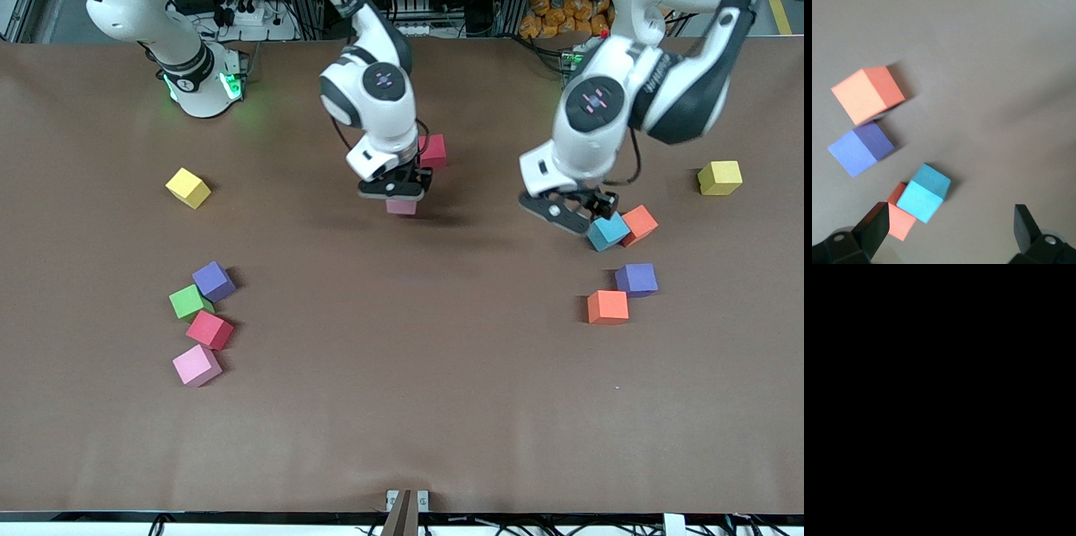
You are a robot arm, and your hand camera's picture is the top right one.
Is the gripper more to the left than the light blue block @ [923, 192] is?
Options: No | Yes
Answer: No
what is distance of the light blue block @ [923, 192] to the camera
Options: 53 cm | 34 cm | 131 cm | 83 cm
Answer: 34 cm
